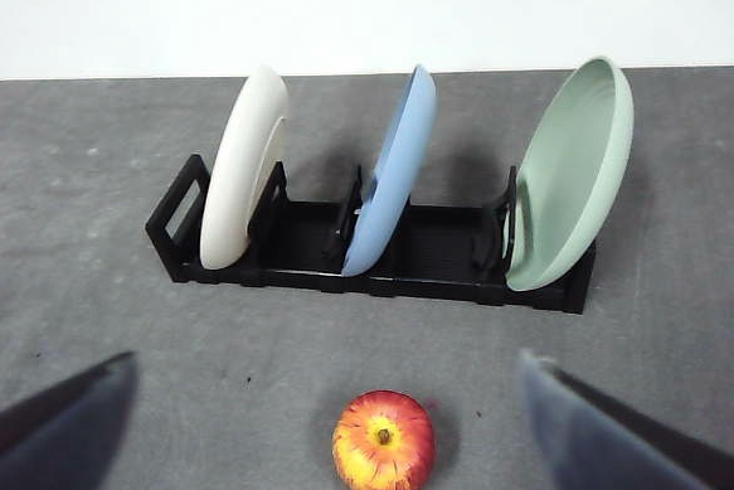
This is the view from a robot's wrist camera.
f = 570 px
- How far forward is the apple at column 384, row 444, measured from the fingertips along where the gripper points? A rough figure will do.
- 8 in.
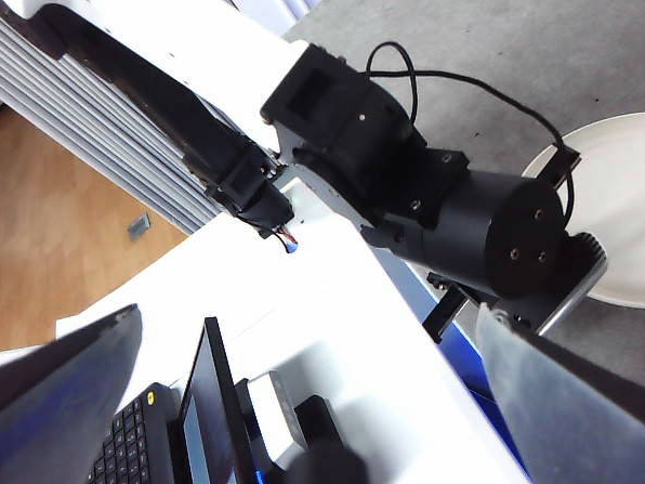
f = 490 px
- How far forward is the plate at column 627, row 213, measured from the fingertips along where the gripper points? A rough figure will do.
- 11 in.
